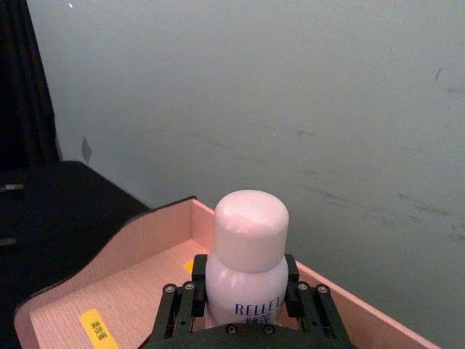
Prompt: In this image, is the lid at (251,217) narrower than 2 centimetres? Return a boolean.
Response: False

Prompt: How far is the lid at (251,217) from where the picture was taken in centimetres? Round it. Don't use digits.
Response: Twelve centimetres.

